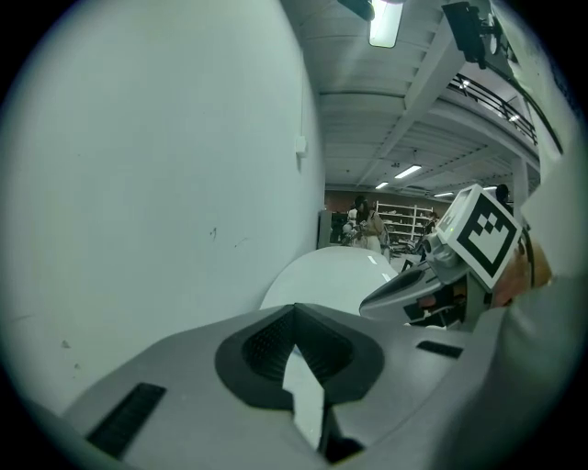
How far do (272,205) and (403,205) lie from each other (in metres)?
5.561

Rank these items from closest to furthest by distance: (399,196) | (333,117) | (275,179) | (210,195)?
(210,195) < (275,179) < (333,117) < (399,196)

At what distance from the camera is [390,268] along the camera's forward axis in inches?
24.40

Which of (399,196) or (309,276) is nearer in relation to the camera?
(309,276)

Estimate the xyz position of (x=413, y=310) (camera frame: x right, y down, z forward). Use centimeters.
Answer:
(11.9, 7.3, 10.1)

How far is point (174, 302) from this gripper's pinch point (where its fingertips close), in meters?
0.179

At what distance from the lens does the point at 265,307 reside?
0.344 metres

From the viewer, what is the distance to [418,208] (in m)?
3.934

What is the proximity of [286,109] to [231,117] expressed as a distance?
0.362 m

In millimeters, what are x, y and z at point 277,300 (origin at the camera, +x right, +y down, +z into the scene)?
(-45, 184, 377)

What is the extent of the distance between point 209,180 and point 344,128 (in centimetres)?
280.0

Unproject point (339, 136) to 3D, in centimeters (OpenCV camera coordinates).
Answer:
(91.0, -196.6, 228.1)

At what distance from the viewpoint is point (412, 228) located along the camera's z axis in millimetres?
4056

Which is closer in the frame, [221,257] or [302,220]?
[221,257]

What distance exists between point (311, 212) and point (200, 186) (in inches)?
40.50

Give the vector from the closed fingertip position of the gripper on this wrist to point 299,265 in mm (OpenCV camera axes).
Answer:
(26, 85, 539)

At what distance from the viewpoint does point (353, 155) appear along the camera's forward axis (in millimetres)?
3018

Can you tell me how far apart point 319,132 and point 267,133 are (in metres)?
1.314

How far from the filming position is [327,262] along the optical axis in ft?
2.321

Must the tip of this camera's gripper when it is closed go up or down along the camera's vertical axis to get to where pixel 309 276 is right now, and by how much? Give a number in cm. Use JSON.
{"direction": "down", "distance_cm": 10.6}

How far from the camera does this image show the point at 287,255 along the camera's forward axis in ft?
2.038

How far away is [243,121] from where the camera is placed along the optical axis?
0.795ft

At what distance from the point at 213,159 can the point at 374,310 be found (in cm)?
31.6

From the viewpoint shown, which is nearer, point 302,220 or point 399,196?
point 302,220

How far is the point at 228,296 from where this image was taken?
26.0 cm

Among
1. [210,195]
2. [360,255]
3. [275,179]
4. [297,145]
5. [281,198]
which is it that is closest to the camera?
[210,195]

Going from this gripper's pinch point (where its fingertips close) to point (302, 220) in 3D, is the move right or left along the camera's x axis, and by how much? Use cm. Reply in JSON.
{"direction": "right", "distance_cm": 5.3}
